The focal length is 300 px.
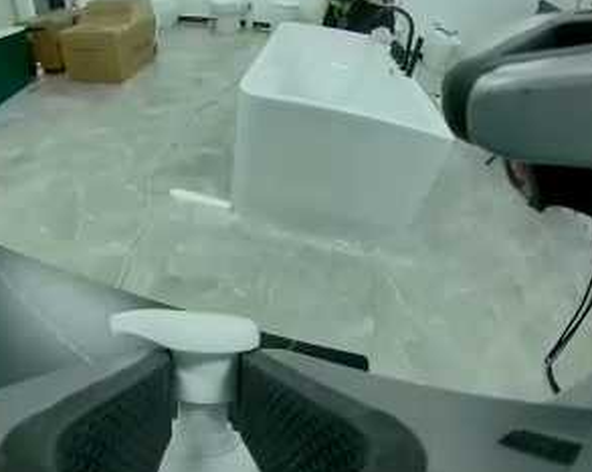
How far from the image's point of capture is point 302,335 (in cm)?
110.8

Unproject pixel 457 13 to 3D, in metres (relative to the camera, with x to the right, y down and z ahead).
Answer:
(2.780, -3.357, 4.136)

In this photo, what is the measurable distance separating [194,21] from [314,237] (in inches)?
188.09

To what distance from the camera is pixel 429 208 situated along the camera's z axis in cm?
180.5

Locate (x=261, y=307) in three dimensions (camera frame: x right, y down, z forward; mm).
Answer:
(-122, 270, 1143)

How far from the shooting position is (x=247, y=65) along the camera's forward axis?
294.7 cm

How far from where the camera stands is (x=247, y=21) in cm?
420.2

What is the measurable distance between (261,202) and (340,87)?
113.2cm

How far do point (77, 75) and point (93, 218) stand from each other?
2.01 metres

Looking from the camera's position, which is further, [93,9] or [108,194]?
[93,9]

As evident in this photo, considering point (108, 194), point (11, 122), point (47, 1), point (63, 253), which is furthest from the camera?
point (47, 1)

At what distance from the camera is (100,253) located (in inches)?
43.34

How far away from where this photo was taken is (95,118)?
1.78 metres

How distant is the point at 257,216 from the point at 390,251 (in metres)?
0.65

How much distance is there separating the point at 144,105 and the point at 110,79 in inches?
27.15

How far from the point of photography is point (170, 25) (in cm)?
388.2

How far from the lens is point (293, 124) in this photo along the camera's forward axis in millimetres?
1082

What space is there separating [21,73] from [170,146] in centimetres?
197.3

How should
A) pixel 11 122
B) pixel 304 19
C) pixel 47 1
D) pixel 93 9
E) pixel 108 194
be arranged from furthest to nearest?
pixel 304 19, pixel 47 1, pixel 93 9, pixel 11 122, pixel 108 194

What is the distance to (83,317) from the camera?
0.20 metres

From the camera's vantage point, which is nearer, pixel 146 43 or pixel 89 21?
pixel 89 21

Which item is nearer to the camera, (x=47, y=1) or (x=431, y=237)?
(x=431, y=237)

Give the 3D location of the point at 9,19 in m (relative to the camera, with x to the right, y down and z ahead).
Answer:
(-3.011, -2.455, 1.879)
